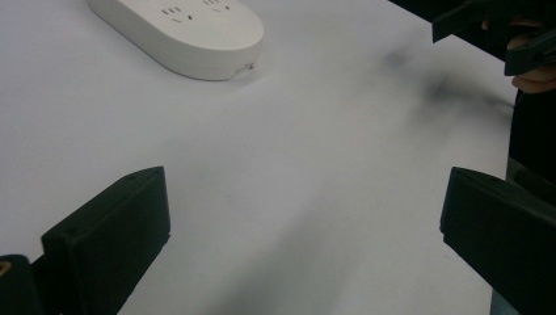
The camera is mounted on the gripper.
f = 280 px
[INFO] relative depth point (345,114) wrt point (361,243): 8.2 centimetres
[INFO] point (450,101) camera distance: 33.4 centimetres
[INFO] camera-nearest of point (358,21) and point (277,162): Point (277,162)
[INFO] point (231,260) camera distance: 15.1 centimetres
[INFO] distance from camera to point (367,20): 42.5 centimetres
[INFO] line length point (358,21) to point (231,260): 38.9 centimetres
